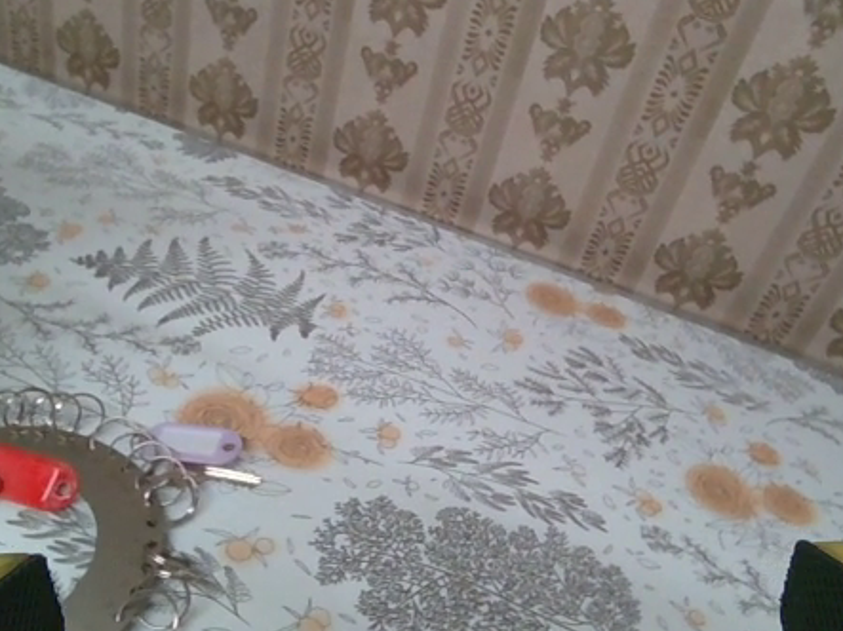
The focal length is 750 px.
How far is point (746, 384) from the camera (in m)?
0.51
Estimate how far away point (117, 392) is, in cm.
38.4
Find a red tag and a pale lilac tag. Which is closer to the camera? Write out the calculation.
Red tag: pixel (27, 476), depth ≈ 32.6 cm
Pale lilac tag: pixel (195, 443), depth ≈ 36.0 cm
Comparison: 32.6 < 36.0
Answer: red tag
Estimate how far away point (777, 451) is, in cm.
46.4
